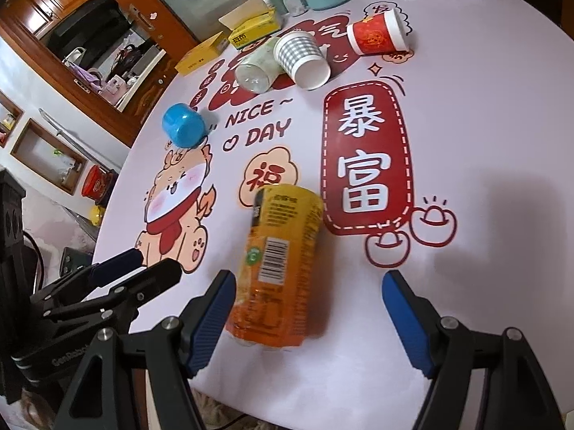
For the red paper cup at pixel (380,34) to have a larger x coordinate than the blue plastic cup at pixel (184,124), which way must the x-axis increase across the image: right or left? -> Right
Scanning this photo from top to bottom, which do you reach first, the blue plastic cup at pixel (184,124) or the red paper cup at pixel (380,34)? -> The red paper cup
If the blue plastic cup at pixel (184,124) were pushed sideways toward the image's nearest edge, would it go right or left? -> Left
